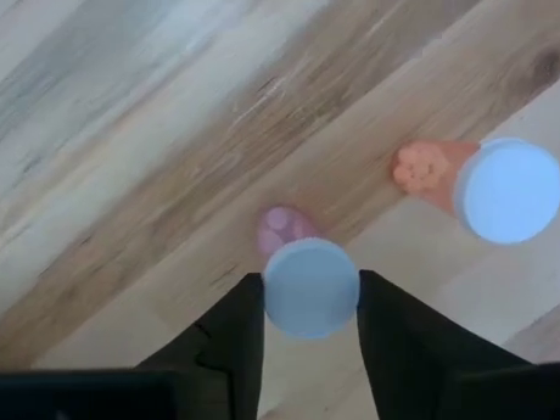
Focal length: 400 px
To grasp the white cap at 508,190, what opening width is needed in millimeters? ~27 millimetres
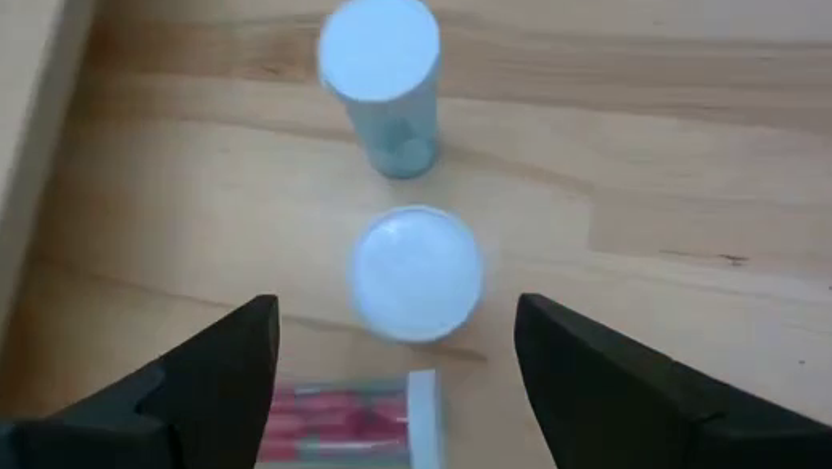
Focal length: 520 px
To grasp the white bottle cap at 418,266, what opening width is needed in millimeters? ~25 millimetres
